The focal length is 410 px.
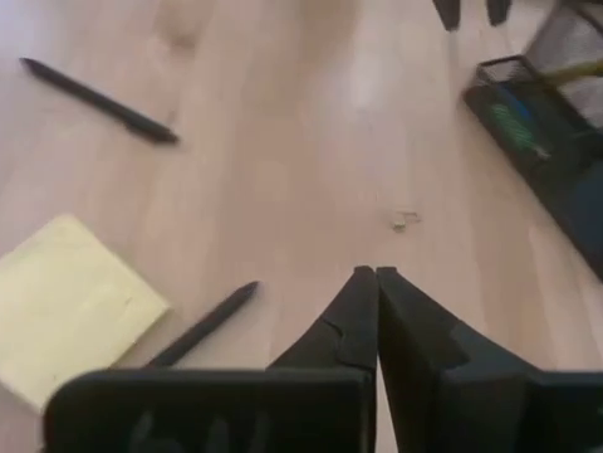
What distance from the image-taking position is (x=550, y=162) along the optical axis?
0.33 meters

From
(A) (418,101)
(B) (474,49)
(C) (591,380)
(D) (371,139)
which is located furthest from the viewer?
(B) (474,49)

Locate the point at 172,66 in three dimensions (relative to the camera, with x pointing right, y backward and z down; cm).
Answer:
(-10.9, -35.8, -13.6)

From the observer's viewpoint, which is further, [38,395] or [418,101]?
[418,101]

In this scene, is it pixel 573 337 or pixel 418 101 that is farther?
pixel 418 101

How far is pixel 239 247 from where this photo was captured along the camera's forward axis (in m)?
0.28

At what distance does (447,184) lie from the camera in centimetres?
32.5

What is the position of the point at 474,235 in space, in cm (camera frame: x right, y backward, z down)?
(13.1, -30.3, 0.7)

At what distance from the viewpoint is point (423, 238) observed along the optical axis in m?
0.30

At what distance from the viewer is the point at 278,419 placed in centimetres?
3.6

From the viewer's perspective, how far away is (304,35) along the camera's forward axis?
1.303ft

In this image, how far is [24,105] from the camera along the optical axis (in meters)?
0.32

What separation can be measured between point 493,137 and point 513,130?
0.02 meters

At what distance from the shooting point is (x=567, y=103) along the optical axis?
0.36m

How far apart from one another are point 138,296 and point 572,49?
38.6 centimetres

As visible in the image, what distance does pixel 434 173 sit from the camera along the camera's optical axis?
0.33 m

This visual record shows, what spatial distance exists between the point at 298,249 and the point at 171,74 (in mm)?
191

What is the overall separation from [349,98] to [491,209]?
0.15m

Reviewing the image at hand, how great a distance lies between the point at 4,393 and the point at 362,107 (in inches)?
12.27

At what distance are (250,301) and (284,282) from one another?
0.98 inches

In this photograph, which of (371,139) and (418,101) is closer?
(371,139)

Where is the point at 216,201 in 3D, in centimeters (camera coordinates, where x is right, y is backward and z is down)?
(-5.9, -29.6, -1.7)

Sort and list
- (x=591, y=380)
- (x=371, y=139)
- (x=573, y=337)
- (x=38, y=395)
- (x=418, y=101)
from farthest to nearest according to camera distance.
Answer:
(x=418, y=101)
(x=371, y=139)
(x=573, y=337)
(x=38, y=395)
(x=591, y=380)
